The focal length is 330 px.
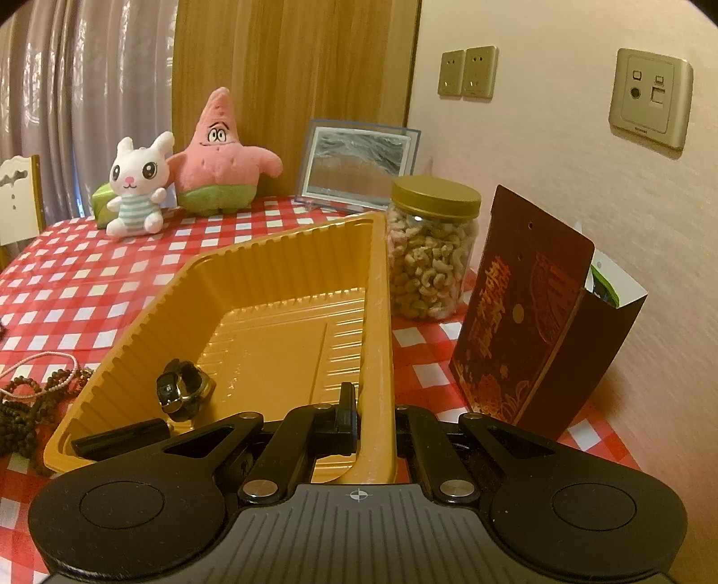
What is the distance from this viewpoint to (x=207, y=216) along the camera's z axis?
1.876 ft

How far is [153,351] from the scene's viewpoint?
0.21 metres

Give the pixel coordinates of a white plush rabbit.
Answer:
[137, 189]

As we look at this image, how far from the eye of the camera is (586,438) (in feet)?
0.76

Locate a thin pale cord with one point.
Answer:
(41,362)

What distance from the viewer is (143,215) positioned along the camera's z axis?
1.549ft

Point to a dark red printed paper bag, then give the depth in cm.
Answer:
[530, 324], 17.9 cm

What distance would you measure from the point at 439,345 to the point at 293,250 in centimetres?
16.9

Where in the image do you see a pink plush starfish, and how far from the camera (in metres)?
(220,157), 0.506 metres

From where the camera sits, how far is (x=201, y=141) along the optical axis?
0.51m

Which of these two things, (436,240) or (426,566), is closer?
(426,566)

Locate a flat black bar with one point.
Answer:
[121, 438]

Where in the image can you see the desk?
[67, 288]

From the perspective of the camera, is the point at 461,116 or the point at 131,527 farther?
the point at 461,116

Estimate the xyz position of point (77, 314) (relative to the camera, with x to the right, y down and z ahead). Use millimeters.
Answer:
(-353, 5, 312)

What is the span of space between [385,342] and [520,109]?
378 mm

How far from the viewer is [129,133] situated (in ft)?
3.58

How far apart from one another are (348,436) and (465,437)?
3.1cm

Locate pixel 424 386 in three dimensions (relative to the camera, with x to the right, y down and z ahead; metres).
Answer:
(0.057, 0.065, 0.281)

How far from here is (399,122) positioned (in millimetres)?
650

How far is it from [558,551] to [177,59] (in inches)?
30.82

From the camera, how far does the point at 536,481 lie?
5.3 cm

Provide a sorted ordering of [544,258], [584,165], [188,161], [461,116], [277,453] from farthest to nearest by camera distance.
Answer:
[188,161] > [461,116] > [584,165] > [544,258] > [277,453]
